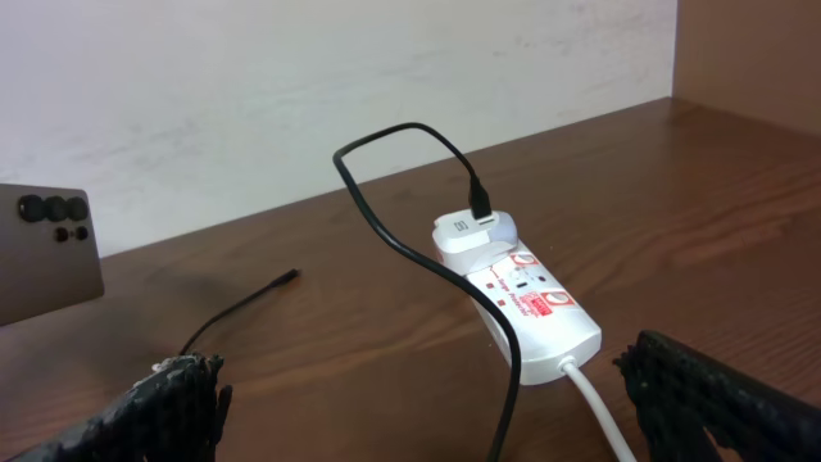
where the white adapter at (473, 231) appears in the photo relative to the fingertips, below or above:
above
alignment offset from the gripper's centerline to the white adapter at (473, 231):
0.05 m right, 0.07 m down
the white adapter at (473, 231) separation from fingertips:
0.26 m
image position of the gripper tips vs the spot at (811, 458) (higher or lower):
higher
